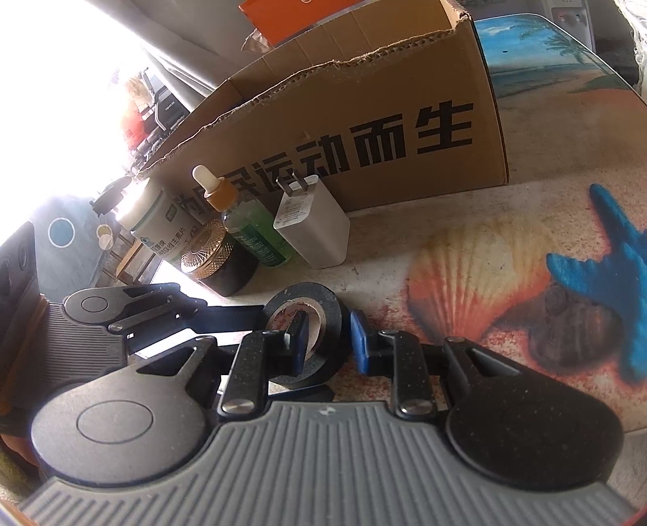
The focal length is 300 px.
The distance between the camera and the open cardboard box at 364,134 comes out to 17.0cm.
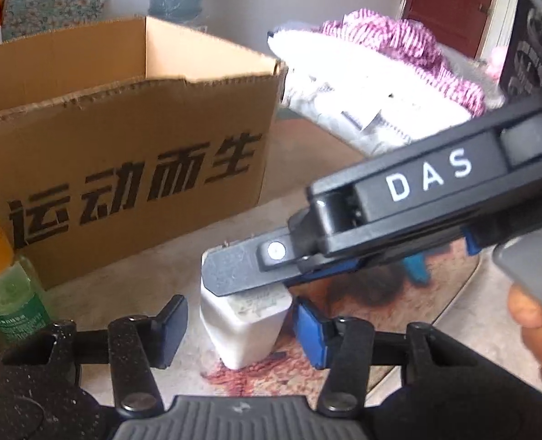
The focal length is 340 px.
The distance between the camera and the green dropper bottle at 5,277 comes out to 10.5cm.
